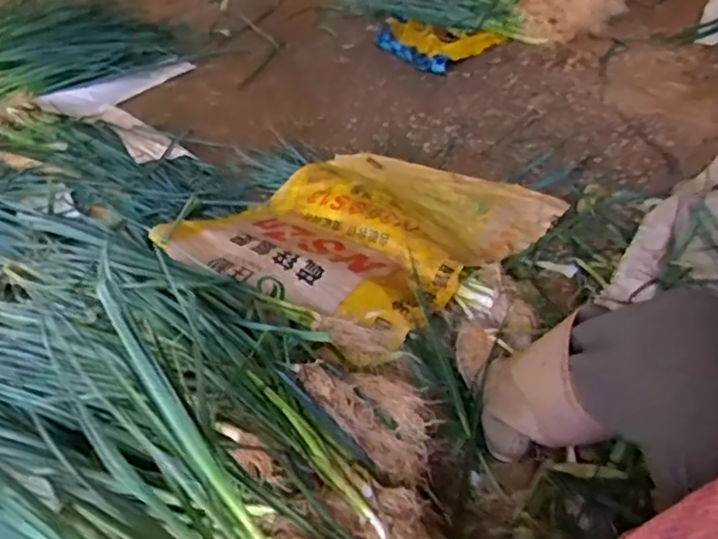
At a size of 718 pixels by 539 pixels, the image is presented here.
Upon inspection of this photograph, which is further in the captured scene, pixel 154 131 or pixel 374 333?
pixel 154 131

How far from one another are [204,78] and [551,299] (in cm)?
141.9

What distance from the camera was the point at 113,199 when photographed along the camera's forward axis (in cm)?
145.3

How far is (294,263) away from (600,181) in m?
0.73

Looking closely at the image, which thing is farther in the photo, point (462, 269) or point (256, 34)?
point (256, 34)

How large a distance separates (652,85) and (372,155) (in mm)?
803

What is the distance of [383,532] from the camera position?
724 mm

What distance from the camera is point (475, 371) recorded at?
978mm

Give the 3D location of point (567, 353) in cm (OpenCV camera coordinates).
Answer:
(23.7, 9.5, 74.9)

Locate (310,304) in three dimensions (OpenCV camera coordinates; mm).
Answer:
(-83, 59, 1085)

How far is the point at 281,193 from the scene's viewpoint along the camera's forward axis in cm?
145.5

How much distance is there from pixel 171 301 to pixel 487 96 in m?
1.16

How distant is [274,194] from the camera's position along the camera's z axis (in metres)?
1.46

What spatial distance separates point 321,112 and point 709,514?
1.58 m

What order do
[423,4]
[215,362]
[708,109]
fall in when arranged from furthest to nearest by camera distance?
[423,4]
[708,109]
[215,362]

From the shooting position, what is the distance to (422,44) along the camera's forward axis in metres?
2.10

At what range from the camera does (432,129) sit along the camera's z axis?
67.31 inches

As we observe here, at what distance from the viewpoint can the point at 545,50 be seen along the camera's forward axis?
2.03 metres

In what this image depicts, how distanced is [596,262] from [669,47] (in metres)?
1.05

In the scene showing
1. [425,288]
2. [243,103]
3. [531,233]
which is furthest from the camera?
[243,103]

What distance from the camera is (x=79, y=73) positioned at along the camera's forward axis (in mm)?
2037

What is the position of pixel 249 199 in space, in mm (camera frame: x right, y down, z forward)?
(-259, -166, 1504)

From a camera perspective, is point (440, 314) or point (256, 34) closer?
point (440, 314)
